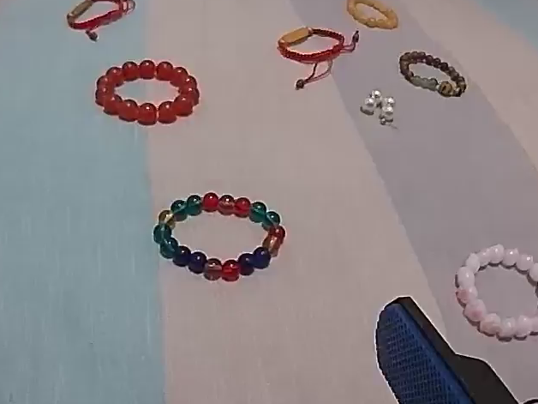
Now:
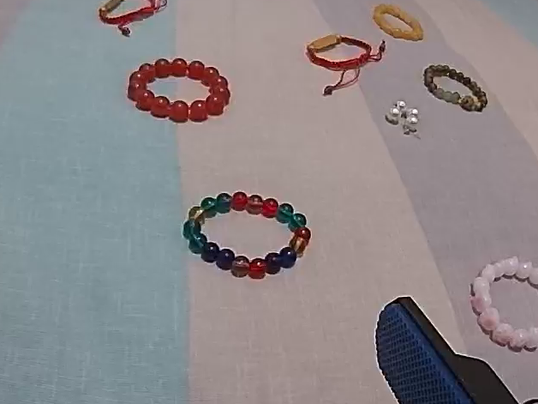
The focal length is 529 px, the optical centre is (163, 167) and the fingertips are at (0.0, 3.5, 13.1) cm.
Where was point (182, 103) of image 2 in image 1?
[150, 105]
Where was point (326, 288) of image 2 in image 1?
[304, 290]
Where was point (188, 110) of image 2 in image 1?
[156, 112]
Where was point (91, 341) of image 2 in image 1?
[64, 359]
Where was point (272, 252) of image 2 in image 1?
[245, 253]
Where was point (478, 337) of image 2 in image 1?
[464, 329]
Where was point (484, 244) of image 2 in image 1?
[467, 233]
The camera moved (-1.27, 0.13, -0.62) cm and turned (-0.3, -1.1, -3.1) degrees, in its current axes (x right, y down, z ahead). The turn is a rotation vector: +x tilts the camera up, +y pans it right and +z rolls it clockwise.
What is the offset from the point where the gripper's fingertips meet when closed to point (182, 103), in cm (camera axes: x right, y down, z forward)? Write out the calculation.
Same point in image 1: (150, 105)
Lens distortion: small
With the camera's turn undone = (150, 105) rotated by (0.3, 1.1, 3.1) degrees = (164, 102)
Parallax in x = 164 − 182 = -18 px
Pixels from centre = 164 − 163 = 1 px
Depth = (focal length × move right − pixels from centre × move ahead) ÷ parallax = (529 × (-1.27) − 1 × (-0.62)) ÷ (-18) = (-671.83 − (-0.62)) ÷ (-18) = -671.21 ÷ (-18) = 37.3 cm
Right of the camera = (x − centre x) × depth ÷ focal length = (182 − 163) × 37.3 ÷ 529 = 1.3 cm
Down from the camera = (y − centre y) × depth ÷ focal length = (103 − 167) × 37.3 ÷ 529 = -4.5 cm
From the fingertips = (right, down, depth) − fingertips = (1.3, -4.5, 37.3) − (0.0, 3.5, 13.1) = (1.3, -8.0, 24.2) cm
Is that point where the fingertips would close? no
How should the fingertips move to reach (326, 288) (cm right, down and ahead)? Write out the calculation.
Same point in image 1: (304, 290)
Lens distortion: too large to triangulate
Depth ≈ 27.1 cm
Right of the camera ≈ 8.8 cm
Down from the camera ≈ 6.5 cm
From the fingertips = (right, down, depth) − fingertips = (8.8, 6.5, 27.1) − (0.0, 3.5, 13.1) = (8.8, 3.0, 14.0) cm
Is that point where the fingertips would close? no
